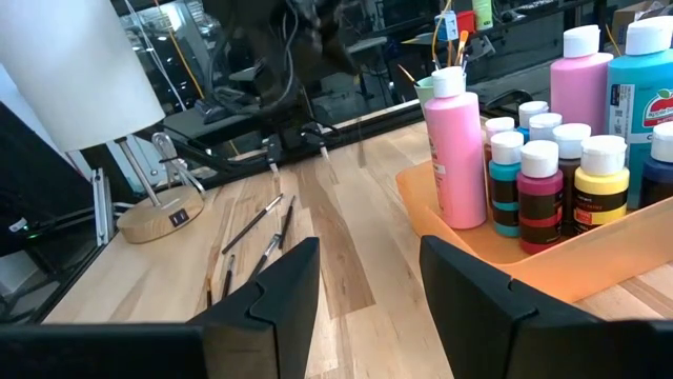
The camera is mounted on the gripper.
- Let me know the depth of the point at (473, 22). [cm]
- 216.2 cm
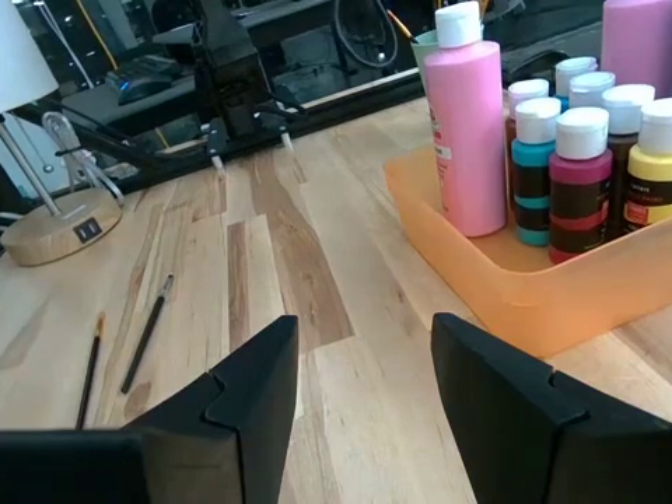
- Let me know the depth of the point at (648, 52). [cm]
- 30.1 cm
